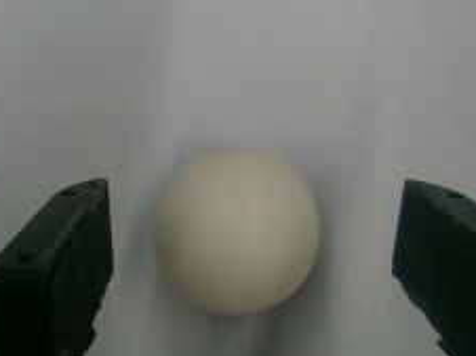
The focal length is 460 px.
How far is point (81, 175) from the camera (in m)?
0.137
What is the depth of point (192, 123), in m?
0.137
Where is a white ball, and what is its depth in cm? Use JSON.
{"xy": [239, 224], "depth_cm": 9.8}
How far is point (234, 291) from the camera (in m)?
0.100
